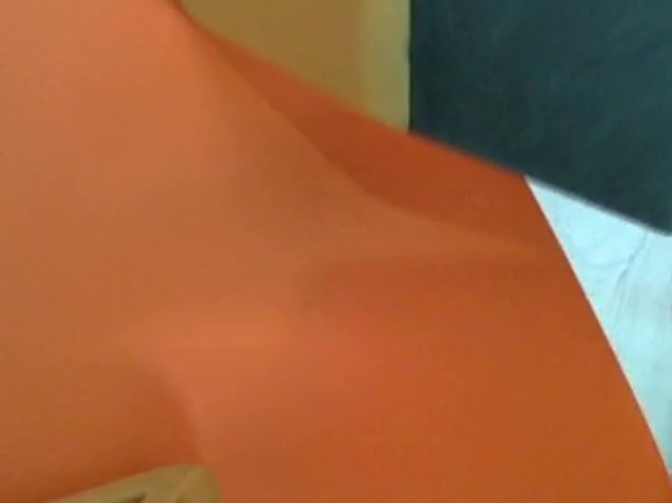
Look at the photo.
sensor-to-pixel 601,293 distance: 13.5 inches.
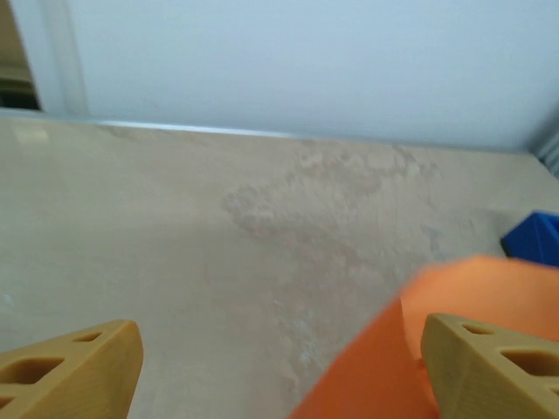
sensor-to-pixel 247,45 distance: 19.8 inches.
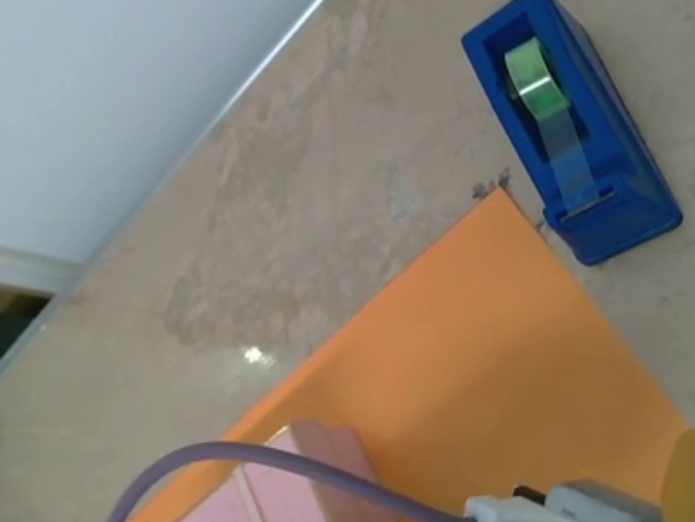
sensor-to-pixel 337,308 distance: 20.9 inches.
